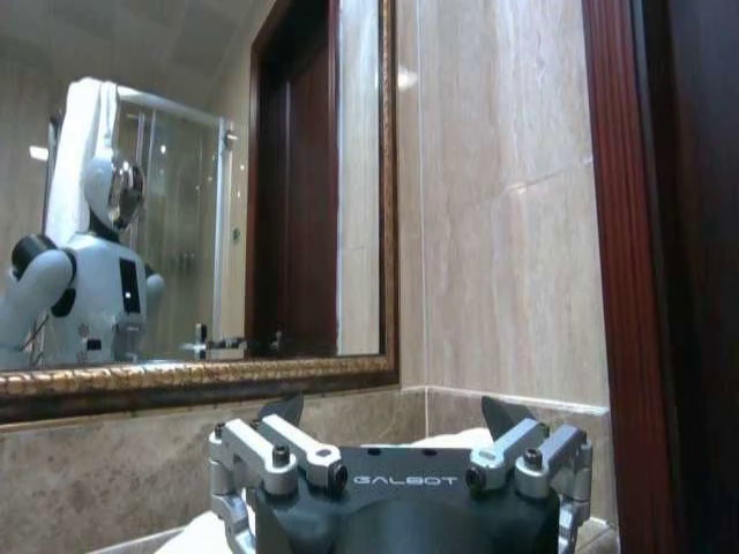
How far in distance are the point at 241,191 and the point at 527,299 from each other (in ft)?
5.139

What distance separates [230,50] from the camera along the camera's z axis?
2.196 meters

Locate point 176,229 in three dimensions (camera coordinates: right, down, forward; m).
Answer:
(-1.137, -0.222, 2.179)

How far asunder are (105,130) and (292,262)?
1.142 m

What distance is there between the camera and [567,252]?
0.620 metres

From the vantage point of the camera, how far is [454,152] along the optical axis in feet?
2.744

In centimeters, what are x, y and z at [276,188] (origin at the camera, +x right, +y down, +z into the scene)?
(-44.0, -31.4, 172.3)

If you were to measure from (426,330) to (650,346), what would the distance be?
0.428m

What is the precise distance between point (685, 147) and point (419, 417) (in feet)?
1.898

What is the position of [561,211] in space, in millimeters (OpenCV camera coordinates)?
(319, -87, 636)

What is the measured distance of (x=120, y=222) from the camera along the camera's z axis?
1.201 m

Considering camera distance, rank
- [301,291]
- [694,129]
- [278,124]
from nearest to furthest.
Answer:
1. [694,129]
2. [301,291]
3. [278,124]

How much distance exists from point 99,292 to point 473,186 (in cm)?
103.7

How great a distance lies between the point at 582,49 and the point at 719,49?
18.0 centimetres

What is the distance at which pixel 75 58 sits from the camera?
86.65 inches

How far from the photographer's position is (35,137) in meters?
2.214

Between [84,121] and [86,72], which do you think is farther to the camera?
[86,72]

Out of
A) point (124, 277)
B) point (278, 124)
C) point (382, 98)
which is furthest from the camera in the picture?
point (278, 124)

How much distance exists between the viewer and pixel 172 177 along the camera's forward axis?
2.260m

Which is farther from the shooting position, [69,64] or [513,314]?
[69,64]

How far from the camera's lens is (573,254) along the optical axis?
24.14 inches

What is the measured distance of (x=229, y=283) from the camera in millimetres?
1974

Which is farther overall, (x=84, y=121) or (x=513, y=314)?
(x=84, y=121)
